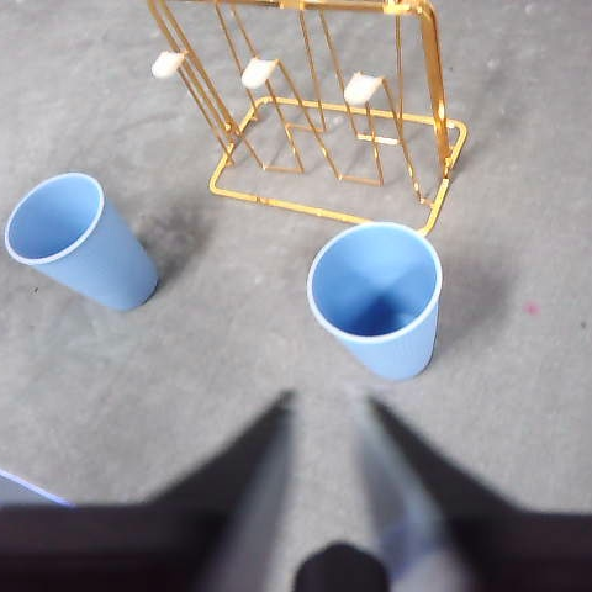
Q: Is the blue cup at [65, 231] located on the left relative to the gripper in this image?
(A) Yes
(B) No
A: A
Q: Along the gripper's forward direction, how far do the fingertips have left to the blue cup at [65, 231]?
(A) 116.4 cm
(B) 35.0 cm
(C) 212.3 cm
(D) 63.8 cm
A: B
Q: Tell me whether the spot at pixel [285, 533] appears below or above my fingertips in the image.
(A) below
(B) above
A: A
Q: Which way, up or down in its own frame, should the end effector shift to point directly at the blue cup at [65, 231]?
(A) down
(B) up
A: A
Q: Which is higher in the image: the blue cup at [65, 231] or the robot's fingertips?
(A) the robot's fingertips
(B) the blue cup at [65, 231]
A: B
